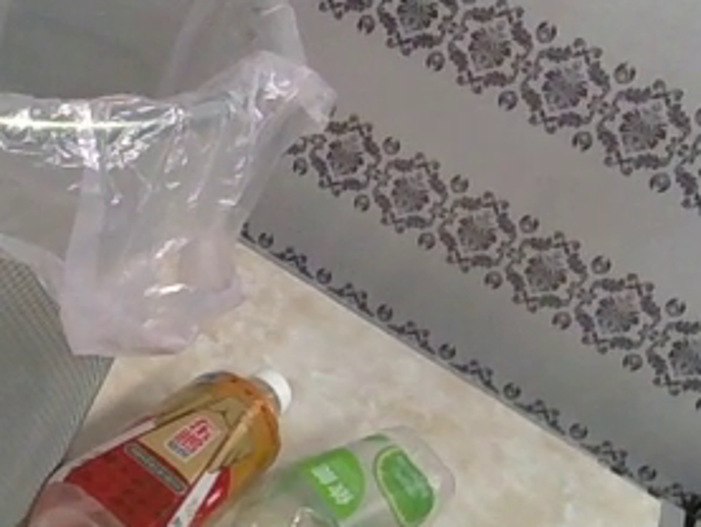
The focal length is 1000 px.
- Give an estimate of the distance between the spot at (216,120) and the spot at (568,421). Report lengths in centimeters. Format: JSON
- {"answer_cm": 58.4}
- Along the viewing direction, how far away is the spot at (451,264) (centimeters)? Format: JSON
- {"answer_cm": 81.3}
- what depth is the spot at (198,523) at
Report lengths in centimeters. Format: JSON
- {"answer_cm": 48.6}
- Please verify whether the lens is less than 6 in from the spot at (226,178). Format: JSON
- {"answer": false}
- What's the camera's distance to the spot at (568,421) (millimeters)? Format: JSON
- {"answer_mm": 832}
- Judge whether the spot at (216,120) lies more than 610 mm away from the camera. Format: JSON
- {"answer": false}
